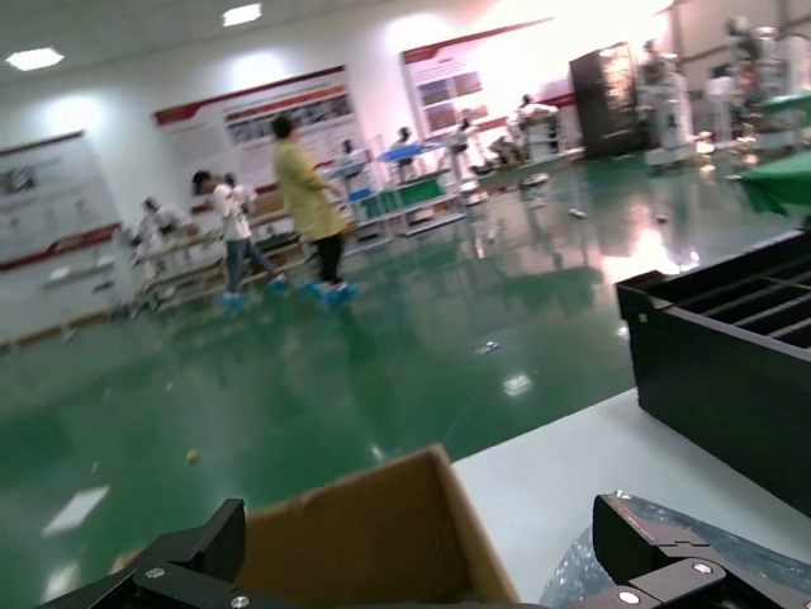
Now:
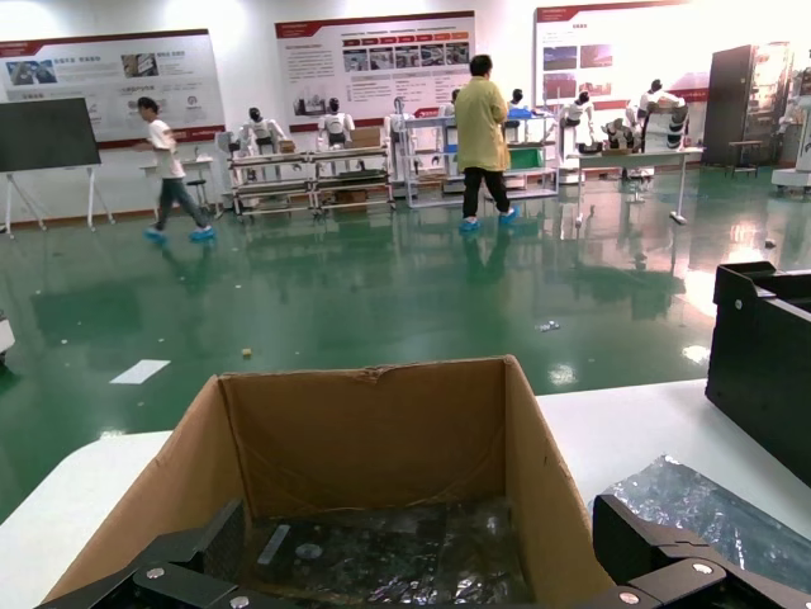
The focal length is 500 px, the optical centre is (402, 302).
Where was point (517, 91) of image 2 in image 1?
[404, 130]
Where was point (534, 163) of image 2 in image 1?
[436, 192]
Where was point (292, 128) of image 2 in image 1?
[192, 210]
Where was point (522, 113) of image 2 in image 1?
[413, 149]
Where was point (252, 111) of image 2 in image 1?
[148, 201]
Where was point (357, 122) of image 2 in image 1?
[259, 190]
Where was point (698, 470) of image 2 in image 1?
[651, 496]
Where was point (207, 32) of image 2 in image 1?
[82, 134]
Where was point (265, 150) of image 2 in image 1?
[169, 237]
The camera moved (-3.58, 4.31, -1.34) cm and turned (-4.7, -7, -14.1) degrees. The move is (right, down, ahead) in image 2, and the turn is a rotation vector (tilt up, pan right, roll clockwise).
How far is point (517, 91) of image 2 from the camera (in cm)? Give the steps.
Match in image 1: (404, 130)
Lens distortion: small
With the camera's turn undone = (404, 130) rotated by (4.7, 7, 14.1) degrees = (515, 94)
Shift in y = 94 - 91 = 3 px, too small to triangulate
Estimated depth: about 620.9 cm
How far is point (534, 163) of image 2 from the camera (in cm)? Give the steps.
Match in image 1: (436, 192)
Lens distortion: small
With the camera's turn undone = (436, 192) rotated by (4.7, 7, 14.1) degrees = (531, 166)
Shift in x = 531 - 534 = -3 px, too small to triangulate
Estimated depth: about 611.9 cm
